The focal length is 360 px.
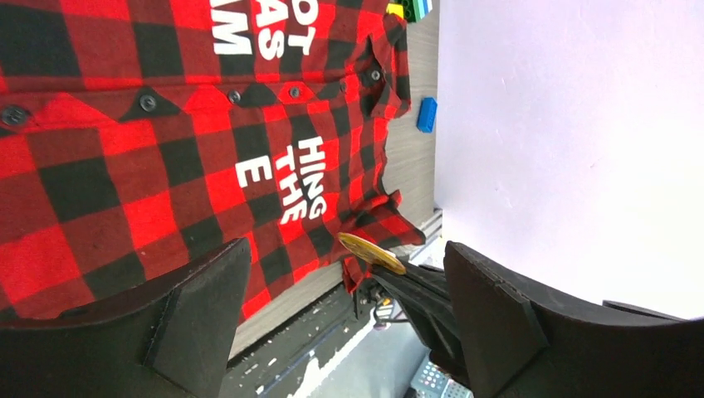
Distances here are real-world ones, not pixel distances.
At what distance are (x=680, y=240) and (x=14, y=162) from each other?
0.94 m

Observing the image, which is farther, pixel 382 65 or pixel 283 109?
pixel 382 65

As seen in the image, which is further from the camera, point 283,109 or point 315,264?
point 315,264

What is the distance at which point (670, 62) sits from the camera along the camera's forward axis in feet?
1.99

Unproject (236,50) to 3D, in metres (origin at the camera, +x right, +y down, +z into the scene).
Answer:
(-0.110, -0.142, 0.338)

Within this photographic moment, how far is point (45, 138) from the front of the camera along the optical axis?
0.23m

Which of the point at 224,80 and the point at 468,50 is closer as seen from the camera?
the point at 224,80

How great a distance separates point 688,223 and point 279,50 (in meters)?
0.77

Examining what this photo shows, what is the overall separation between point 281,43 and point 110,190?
0.723ft

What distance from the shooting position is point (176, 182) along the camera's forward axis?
0.31 meters

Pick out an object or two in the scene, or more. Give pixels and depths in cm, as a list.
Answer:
- brooch [372, 254]: 20.7 cm

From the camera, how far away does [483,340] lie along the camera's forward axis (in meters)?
0.10

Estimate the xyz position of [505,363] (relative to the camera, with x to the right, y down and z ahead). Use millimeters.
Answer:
(38, 41, 89)

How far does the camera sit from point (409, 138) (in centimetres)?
70.3

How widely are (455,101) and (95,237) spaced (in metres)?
0.73

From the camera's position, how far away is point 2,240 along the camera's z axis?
0.721 feet

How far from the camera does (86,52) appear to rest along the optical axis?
243 mm

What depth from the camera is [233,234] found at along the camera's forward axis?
1.203 ft
